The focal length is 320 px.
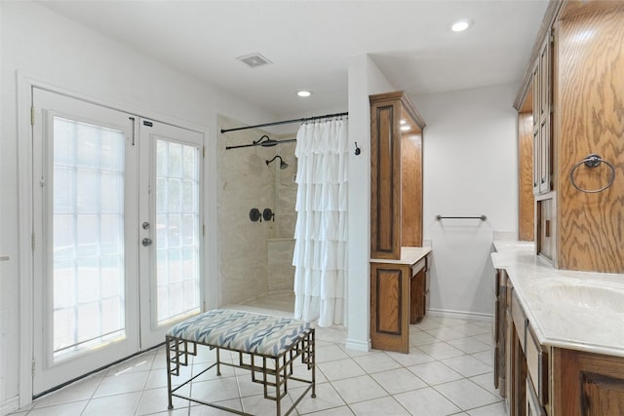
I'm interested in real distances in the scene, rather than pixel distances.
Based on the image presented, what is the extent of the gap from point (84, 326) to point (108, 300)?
0.74 feet

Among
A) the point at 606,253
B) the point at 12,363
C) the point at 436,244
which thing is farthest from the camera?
the point at 436,244

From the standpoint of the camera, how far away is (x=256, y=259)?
4.28 m

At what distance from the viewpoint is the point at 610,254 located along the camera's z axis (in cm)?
161

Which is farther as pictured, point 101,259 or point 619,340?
point 101,259

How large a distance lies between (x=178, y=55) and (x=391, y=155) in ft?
6.57

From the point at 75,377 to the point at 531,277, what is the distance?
2900 mm

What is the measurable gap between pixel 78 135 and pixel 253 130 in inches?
84.0

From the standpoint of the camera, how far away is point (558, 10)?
171 centimetres

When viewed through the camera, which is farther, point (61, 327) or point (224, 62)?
point (224, 62)

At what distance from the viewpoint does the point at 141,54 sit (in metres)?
2.72

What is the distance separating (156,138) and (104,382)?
1.92 metres

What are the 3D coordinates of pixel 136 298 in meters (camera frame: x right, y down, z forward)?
(-1.44, 0.74, 2.65)

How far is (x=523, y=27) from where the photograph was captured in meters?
2.34

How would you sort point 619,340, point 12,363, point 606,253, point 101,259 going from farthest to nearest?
point 101,259
point 12,363
point 606,253
point 619,340

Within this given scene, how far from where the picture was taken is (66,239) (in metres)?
2.20

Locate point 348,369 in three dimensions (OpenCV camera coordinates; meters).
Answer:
(0.27, 1.21, 2.41)

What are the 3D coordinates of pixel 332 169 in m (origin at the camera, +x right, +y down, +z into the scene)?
(0.20, -0.36, 3.01)

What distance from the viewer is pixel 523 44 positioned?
258cm

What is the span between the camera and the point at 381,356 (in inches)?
104

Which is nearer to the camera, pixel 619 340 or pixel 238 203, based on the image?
pixel 619 340

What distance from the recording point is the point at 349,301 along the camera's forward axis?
9.11 ft

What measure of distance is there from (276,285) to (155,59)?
3055mm
